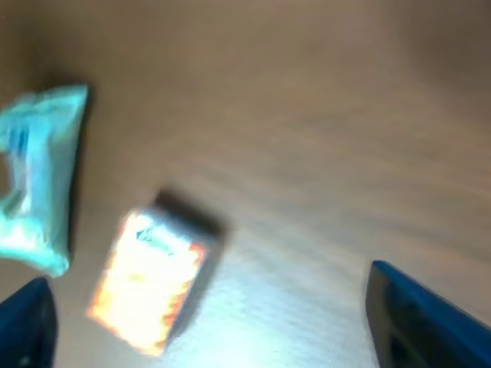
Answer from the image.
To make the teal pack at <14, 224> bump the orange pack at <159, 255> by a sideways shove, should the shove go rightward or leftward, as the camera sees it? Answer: rightward
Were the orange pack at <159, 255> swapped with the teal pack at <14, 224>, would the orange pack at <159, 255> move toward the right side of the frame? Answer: no
